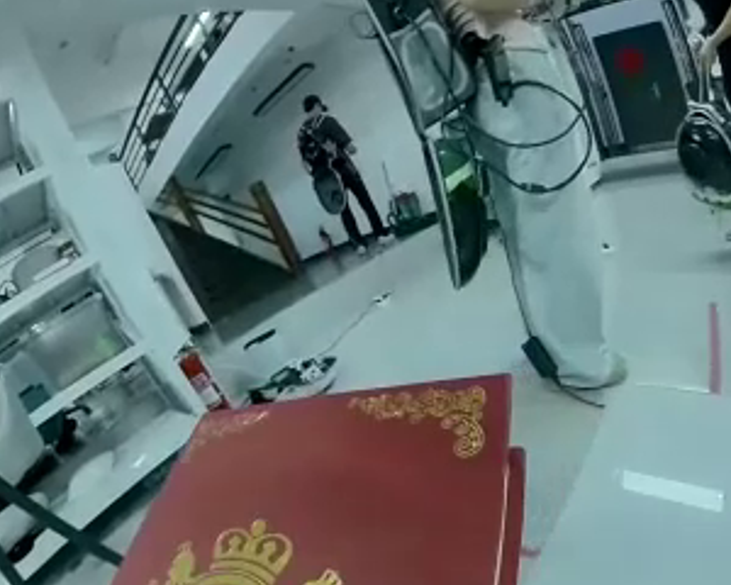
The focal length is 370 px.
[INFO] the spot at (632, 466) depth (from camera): 21 cm
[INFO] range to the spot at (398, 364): 162 cm
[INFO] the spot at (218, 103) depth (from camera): 442 cm
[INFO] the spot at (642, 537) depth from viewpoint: 16 cm
